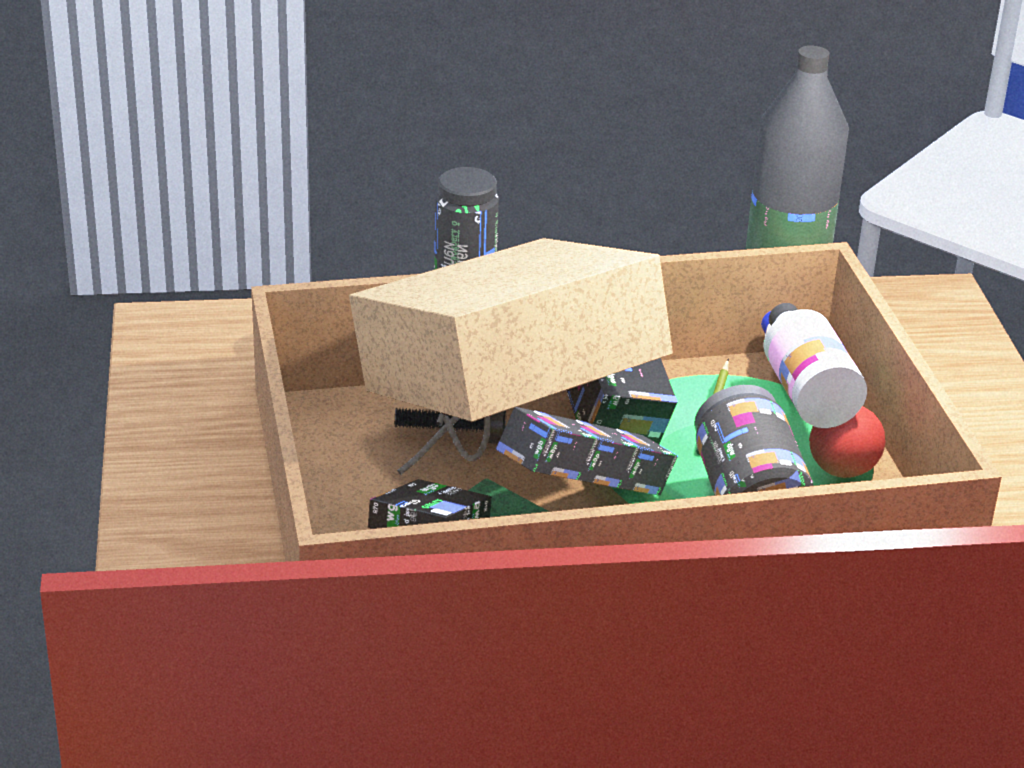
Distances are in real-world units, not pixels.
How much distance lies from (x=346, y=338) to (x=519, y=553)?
0.553 metres

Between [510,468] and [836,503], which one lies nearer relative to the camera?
[836,503]

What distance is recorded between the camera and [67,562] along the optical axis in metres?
2.970

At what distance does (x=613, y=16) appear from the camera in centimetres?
463.5

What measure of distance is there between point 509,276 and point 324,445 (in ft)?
0.868

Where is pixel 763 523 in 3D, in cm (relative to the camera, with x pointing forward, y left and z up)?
(171.9, -21.1, -11.7)

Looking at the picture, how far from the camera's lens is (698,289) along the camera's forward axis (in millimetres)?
2047

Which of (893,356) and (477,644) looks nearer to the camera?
(477,644)

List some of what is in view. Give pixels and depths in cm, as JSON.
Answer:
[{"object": "box", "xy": [511, 326], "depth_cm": 173.7}]

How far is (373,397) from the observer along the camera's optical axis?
2014mm

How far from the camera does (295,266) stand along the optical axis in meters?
3.589

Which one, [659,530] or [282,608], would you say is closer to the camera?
[282,608]

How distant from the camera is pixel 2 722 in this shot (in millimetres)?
2693

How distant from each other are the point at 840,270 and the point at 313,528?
0.604 meters

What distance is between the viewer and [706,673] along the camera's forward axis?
5.137 ft

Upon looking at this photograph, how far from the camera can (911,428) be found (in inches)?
74.97

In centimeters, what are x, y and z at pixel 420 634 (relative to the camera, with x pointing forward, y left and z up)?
(150.8, 6.7, -18.5)

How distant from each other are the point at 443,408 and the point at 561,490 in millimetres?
189
